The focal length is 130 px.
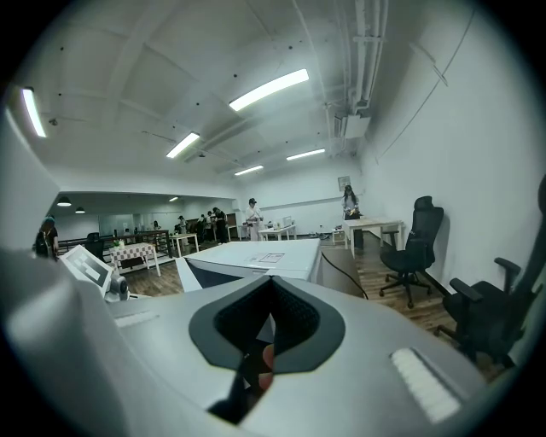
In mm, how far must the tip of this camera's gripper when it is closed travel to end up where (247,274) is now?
197

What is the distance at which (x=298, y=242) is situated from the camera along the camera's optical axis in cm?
44.6

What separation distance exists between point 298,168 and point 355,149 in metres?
2.327

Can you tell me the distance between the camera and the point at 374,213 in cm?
325.9

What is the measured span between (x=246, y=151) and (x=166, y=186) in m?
2.886

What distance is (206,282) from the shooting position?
0.418 metres

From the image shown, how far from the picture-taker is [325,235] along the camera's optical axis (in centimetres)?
465.2

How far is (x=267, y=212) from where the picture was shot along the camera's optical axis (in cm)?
576.2

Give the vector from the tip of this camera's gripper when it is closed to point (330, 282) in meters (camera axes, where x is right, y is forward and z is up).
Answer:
(0.298, 0.479, -0.298)

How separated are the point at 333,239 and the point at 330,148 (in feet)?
9.475

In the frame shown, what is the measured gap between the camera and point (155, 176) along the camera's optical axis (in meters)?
3.058

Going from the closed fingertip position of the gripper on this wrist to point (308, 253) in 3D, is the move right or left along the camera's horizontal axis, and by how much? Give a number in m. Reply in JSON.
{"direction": "right", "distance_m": 0.095}

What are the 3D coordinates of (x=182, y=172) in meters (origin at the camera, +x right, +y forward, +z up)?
(-3.194, 3.838, 1.422)

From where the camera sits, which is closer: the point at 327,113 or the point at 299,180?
the point at 327,113

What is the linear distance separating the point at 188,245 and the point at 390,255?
6556mm

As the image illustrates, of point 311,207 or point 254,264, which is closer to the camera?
point 254,264

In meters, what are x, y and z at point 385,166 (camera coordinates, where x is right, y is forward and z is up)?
(2.440, 2.219, 1.026)

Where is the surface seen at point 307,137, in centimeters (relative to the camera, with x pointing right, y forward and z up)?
(106.1, 366.1, 238.9)

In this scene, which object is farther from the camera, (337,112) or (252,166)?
(252,166)

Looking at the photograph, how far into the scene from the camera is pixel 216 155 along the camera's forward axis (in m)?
3.718

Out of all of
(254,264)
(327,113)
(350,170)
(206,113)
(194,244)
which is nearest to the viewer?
(254,264)

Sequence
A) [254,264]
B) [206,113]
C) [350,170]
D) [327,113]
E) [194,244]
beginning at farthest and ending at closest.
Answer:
[194,244], [350,170], [206,113], [327,113], [254,264]

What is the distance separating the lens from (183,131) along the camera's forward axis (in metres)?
2.685

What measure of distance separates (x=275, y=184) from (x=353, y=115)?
12.860 ft

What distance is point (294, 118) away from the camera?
278.5 centimetres

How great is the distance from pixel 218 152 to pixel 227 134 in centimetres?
106.2

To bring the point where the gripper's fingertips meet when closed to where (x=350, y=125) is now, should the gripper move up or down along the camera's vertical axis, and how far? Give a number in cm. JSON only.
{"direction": "up", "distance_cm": 199.3}
